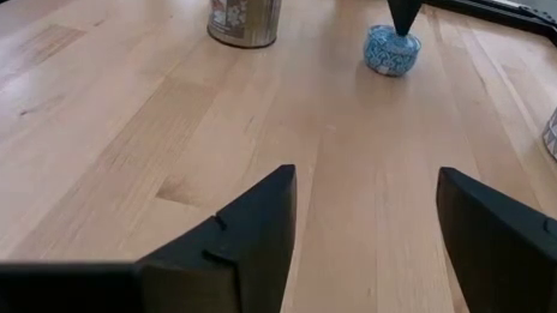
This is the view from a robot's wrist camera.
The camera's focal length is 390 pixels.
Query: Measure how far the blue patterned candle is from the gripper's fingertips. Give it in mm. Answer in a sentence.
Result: Measured at the fingertips, my distance to the blue patterned candle is 334 millimetres.
